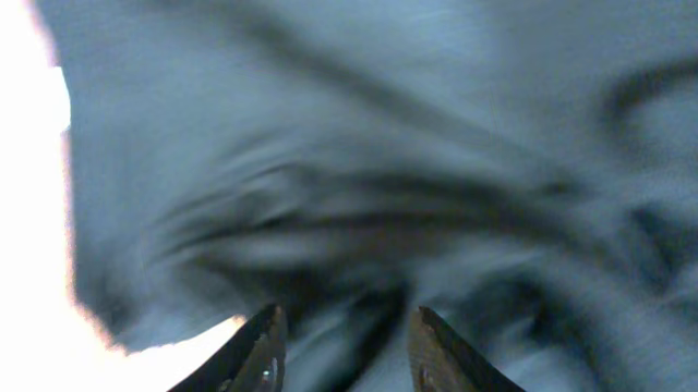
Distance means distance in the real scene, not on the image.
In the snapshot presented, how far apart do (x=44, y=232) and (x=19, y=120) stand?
0.189ft

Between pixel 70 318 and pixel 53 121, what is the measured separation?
0.11 m

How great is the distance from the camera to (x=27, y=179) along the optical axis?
0.562ft

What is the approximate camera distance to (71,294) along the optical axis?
0.624 feet

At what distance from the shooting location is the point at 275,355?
8.7 cm

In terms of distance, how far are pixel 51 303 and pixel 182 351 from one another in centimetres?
8.3

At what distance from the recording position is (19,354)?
21.3 centimetres

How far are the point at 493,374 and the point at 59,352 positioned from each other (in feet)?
0.82

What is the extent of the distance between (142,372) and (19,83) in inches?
6.19

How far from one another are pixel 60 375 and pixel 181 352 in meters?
0.09

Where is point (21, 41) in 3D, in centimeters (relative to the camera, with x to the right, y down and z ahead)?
(-13.5, -6.4, 14.6)

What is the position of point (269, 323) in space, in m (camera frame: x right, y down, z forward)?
(-0.017, 0.030, 0.081)

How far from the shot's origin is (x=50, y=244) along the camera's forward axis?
182 mm

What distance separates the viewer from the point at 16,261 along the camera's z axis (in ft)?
0.63

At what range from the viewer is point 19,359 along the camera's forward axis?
215mm

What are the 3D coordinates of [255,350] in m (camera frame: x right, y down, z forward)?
(-0.018, 0.031, 0.069)

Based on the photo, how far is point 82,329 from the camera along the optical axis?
0.20 meters

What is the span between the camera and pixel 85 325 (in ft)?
0.64
